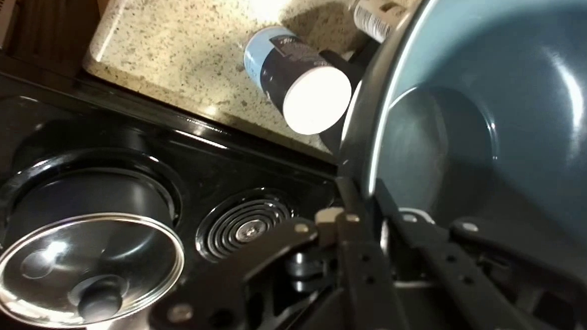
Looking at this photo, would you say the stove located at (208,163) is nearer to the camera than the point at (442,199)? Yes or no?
No.
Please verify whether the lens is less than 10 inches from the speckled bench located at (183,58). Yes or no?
No.
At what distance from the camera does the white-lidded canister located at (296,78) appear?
15.7 inches.
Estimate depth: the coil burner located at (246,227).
24.4 inches.
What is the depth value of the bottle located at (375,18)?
19.0 inches.
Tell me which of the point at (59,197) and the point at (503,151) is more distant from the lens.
The point at (59,197).
